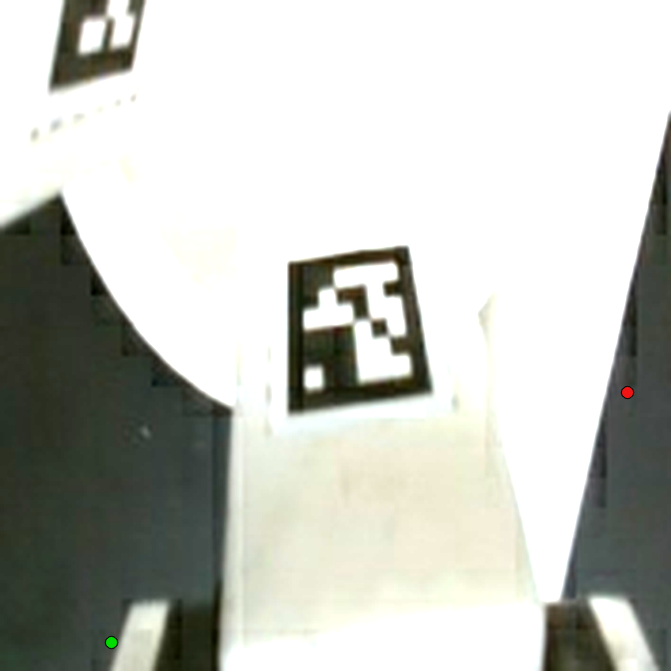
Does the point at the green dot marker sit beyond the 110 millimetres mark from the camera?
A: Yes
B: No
A
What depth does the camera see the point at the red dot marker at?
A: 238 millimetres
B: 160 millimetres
B
